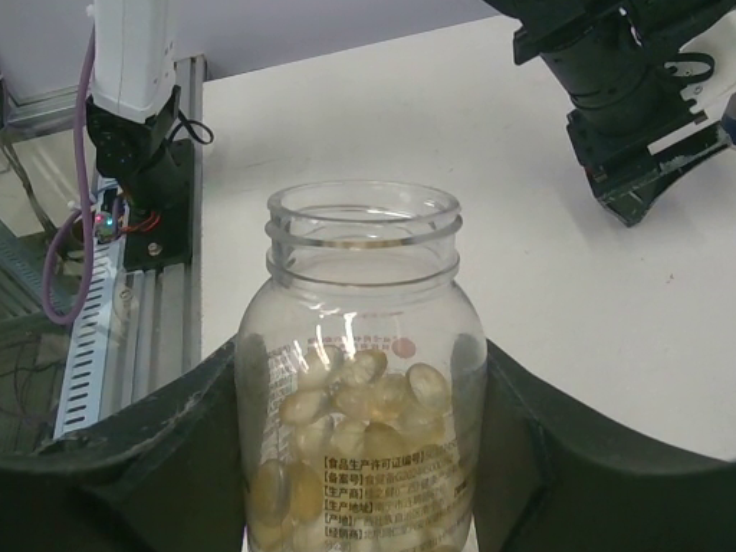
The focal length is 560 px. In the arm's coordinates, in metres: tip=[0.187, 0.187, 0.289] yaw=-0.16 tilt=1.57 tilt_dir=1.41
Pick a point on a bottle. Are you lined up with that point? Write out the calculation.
Bottle: at (360, 355)
Where the gripper would land if lowered vertically: (362, 339)
Offset right in the image ≈ 0.007 m
Offset up in the image ≈ -0.033 m
Image right, in the arm's axes = (cos(yaw), sin(yaw)) = (cos(-0.16), sin(-0.16)) = (0.987, -0.159)
Image up, in the arm's axes = (-sin(yaw), cos(yaw)) = (0.159, 0.987)
Move = offset right · image right + offset up · image up = 0.007 · (0.987, -0.159) + (-0.033) · (0.159, 0.987) = (0.002, -0.034) m
Goal = tip + move = (0.187, 0.187) + (0.002, -0.034) = (0.189, 0.153) m
Distance to move = √(0.002² + (-0.034)²) = 0.034 m
Lined up (within 0.02 m)? 0.034 ≥ 0.02, so no
